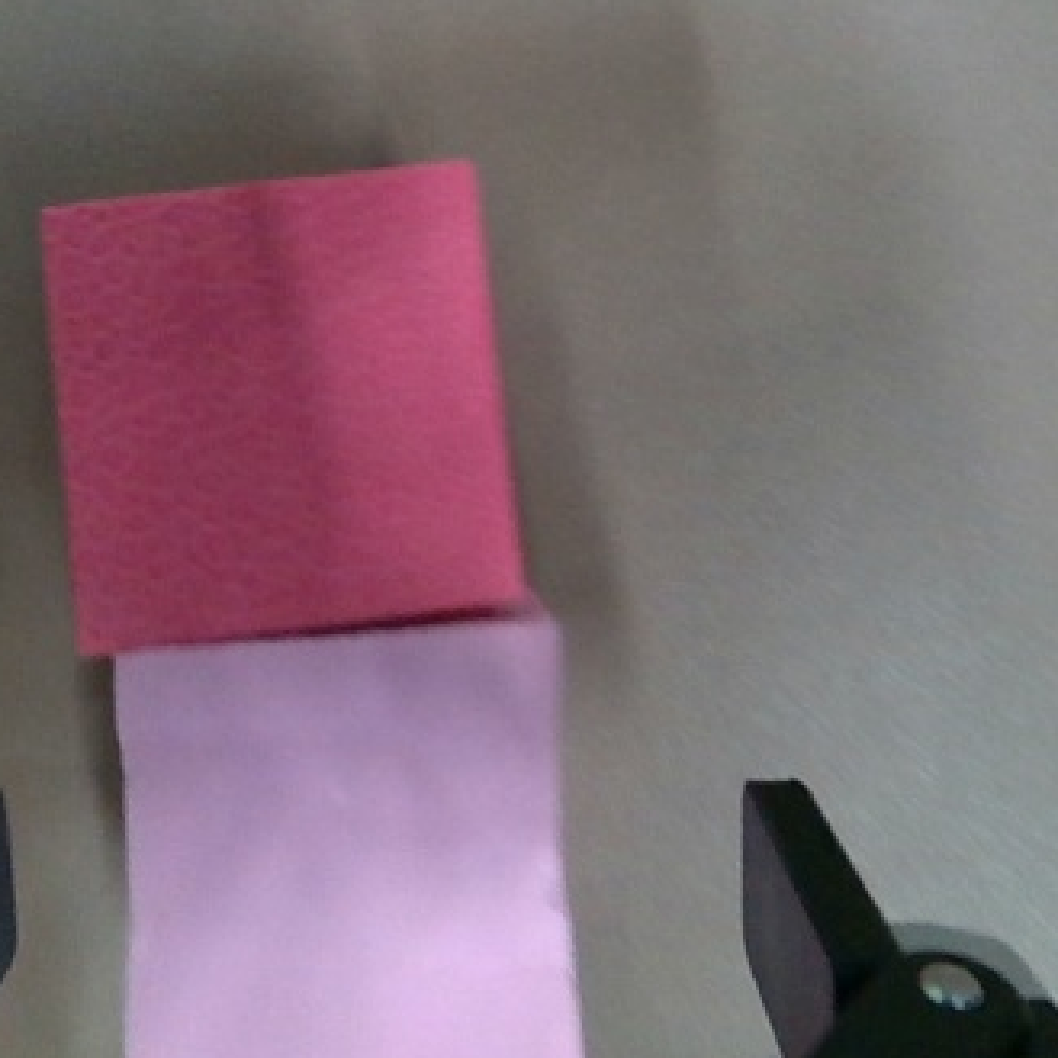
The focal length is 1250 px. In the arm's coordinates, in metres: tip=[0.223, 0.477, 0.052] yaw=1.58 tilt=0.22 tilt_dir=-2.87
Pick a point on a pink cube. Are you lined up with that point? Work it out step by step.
Pink cube: at (345, 860)
Spot straight below the gripper: (379, 805)
Gap right in the image ≈ -0.004 m
Gap up in the image ≈ -0.006 m
Image right, in the arm's axes = (cos(yaw), sin(yaw)) = (cos(1.58), sin(1.58)) = (-0.009, 1.000)
Image up, in the arm's axes = (-sin(yaw), cos(yaw)) = (-1.000, -0.009)
Move = gap right × image right + gap up × image up = -0.004 × (-0.009, 1.000) + (-0.006) × (-1.000, -0.009) = (0.006, -0.004) m
Goal = tip + move = (0.223, 0.477) + (0.006, -0.004) = (0.229, 0.473) m
Length of the move = √(0.006² + (-0.004)²) = 0.007 m
Lined up (within 0.02 m)? 0.007 < 0.02, so yes
